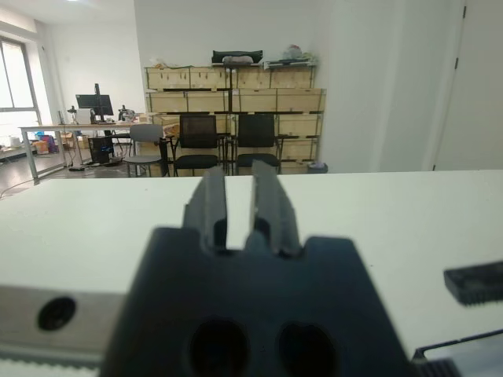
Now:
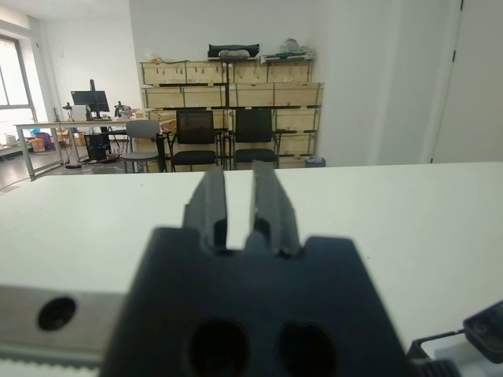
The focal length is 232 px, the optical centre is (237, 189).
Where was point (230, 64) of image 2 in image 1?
[234, 70]
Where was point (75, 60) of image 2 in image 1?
[81, 65]
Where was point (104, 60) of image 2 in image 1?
[109, 64]
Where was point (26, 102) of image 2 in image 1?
[31, 105]
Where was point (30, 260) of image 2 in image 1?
[35, 263]
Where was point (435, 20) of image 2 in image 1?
[437, 28]
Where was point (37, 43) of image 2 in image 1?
[43, 47]
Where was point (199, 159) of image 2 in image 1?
[201, 163]
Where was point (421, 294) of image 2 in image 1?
[424, 303]
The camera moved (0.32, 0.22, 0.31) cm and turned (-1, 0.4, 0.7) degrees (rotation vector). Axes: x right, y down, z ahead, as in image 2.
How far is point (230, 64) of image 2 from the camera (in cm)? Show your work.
In image 1: (234, 70)
Lens distortion: small
Without the rotation = (234, 70) rotated by (1, -0.4, -0.7) degrees = (231, 65)
Parallax in x = 231 - 230 = 1 px, too small to triangulate
Depth by eye ≈ 249.3 cm
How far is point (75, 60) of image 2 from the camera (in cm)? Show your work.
In image 1: (81, 65)
Lens distortion: small
Without the rotation = (81, 65) rotated by (1, -0.4, -0.7) degrees = (76, 61)
Parallax in x = 76 - 75 = 1 px, too small to triangulate
Depth by eye ≈ 357.5 cm
